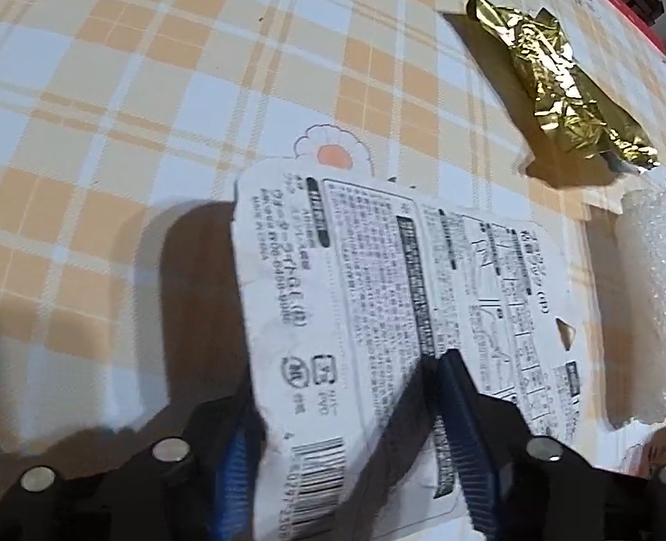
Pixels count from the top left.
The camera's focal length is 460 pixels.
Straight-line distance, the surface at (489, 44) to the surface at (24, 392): 10.9 inches.
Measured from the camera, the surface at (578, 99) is 9.7 inches away.
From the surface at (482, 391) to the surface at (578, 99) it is 8.3 inches.
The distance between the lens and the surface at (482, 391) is 5.6 inches.
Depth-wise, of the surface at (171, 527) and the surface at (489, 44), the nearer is the surface at (171, 527).
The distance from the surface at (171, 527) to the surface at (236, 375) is 2.7 inches.
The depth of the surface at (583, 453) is 7.1 inches.
